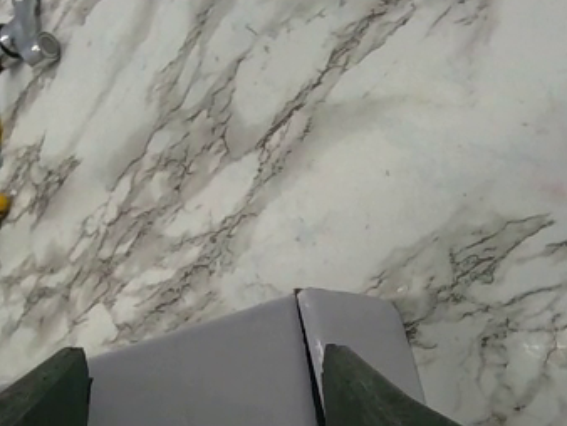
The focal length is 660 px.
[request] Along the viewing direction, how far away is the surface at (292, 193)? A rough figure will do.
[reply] 31cm.
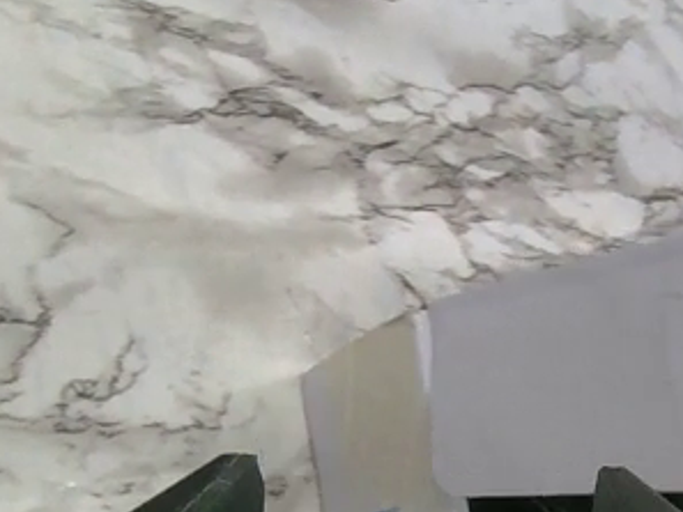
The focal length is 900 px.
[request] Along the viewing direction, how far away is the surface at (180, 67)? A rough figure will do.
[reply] 32cm.
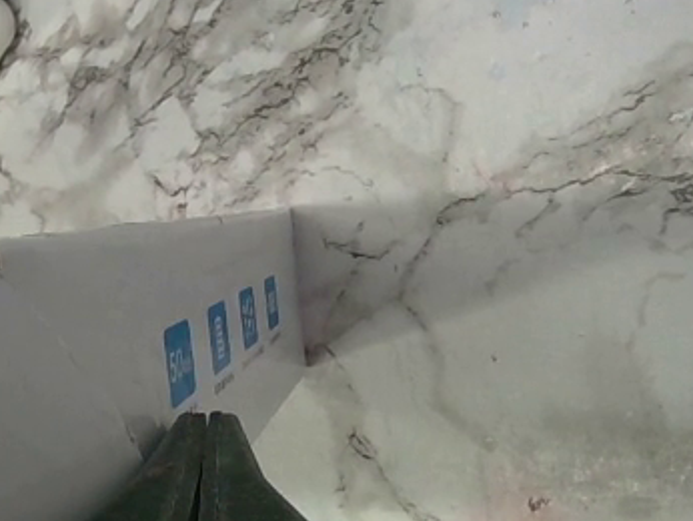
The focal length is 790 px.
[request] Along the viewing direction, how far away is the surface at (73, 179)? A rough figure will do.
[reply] 41cm.
